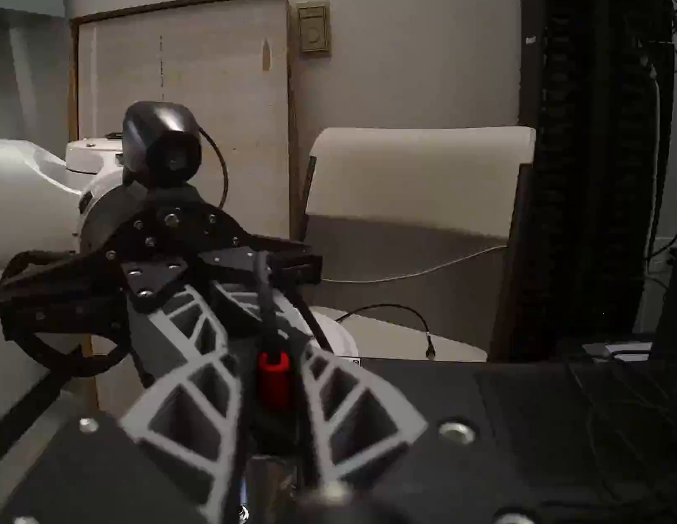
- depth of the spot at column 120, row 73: 95.7 centimeters
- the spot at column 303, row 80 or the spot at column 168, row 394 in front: the spot at column 168, row 394
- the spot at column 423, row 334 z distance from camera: 91.6 centimeters
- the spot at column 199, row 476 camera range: 6.7 centimeters
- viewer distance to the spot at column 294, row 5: 97.4 centimeters
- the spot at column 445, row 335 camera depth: 130.8 centimeters
